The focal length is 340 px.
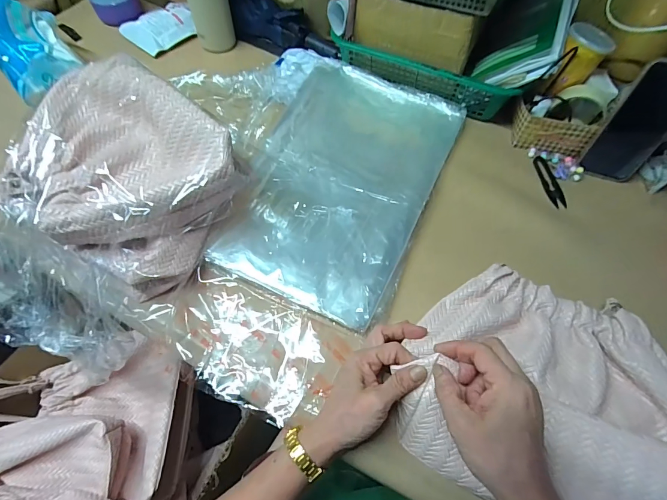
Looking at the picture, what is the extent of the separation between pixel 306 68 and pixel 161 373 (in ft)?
2.011

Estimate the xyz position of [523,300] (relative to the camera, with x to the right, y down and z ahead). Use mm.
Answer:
(219, 58, 387)

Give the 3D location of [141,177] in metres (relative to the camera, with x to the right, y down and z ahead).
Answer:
(-0.242, -0.092, 0.425)

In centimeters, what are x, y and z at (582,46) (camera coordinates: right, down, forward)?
(36.5, -29.9, 49.4)

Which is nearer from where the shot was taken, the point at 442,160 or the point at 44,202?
the point at 44,202

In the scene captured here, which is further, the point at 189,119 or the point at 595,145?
the point at 595,145

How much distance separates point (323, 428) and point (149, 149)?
0.390 meters

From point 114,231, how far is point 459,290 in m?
0.393

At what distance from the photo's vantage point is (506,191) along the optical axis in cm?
52.0

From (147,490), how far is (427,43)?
2.689 ft

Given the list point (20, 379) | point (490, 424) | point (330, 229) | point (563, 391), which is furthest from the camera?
point (20, 379)

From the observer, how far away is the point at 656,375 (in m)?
0.329

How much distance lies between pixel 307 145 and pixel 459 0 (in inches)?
11.68

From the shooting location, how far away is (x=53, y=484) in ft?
1.571

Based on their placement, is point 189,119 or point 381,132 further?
point 381,132

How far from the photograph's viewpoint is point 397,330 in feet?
1.209

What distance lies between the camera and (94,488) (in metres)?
0.481

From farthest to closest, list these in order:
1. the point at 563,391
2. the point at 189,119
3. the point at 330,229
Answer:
the point at 330,229 > the point at 189,119 > the point at 563,391

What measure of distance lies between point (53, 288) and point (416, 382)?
0.463 m

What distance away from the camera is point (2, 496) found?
434 millimetres

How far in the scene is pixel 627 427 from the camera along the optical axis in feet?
1.074

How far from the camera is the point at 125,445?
0.567m

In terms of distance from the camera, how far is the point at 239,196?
47.8 cm
